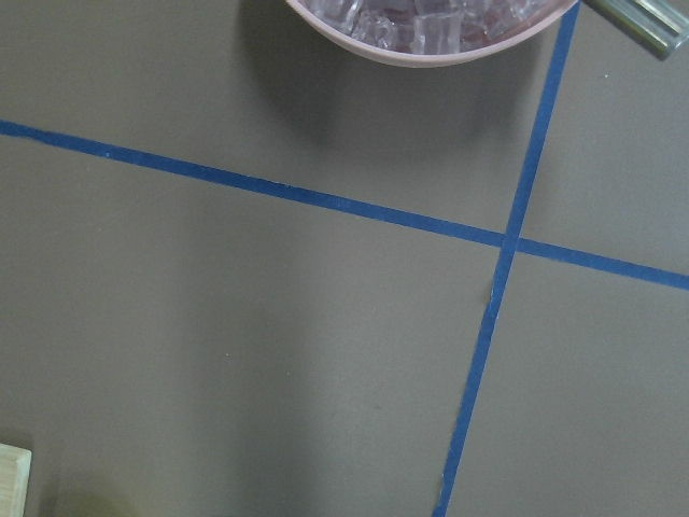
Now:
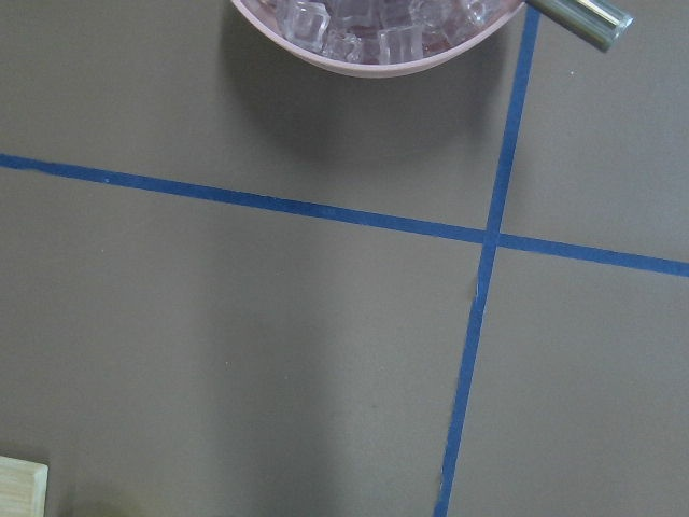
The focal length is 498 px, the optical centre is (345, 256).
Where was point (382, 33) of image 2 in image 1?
[418, 20]
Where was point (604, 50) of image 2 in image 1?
[662, 58]
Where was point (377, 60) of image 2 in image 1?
[410, 48]
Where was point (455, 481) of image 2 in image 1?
[455, 487]
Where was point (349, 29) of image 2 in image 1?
[381, 12]
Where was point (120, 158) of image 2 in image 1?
[123, 132]
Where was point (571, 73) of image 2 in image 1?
[605, 76]
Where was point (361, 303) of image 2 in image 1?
[371, 301]
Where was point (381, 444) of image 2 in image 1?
[382, 446]
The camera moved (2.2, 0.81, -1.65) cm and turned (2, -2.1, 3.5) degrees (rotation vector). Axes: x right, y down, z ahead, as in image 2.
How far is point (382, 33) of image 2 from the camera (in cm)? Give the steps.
Match in image 1: (418, 20)
Lens distortion: small
Corrected for the turn = (418, 20) rotated by (-2, 2.1, -3.5) degrees = (422, 35)
Disparity in x = 422 - 382 = 40 px
Pixels from centre = 422 - 345 = 77 px
Depth = (focal length · move right - pixels from centre · move ahead) / disparity = (498 · 2.2 - 77 · (-1.65)) / 40 = (1095.6 - (-127.05)) / 40 = 1222.65 / 40 = 30.6 cm
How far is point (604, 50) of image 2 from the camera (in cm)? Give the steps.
Match in image 1: (662, 58)
Lens distortion: small
Corrected for the turn = (662, 58) rotated by (-2, 2.1, -3.5) degrees = (671, 54)
Disparity in x = 671 - 604 = 67 px
Pixels from centre = 671 - 345 = 326 px
Depth = (focal length · move right - pixels from centre · move ahead) / disparity = (498 · 2.2 - 326 · (-1.65)) / 67 = (1095.6 - (-537.9)) / 67 = 1633.5 / 67 = 24.4 cm
